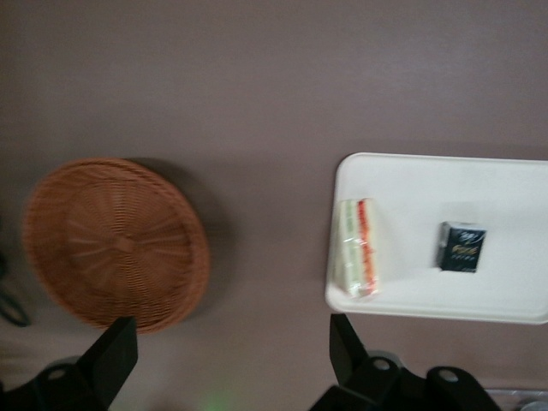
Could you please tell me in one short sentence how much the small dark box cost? I'm sorry, but the photo doesn't show what the box cost.
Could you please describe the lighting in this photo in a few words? Rather dim, with soft shadows.
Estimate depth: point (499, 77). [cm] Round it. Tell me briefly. About 45 cm from the camera.
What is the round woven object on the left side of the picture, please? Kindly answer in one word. Basket
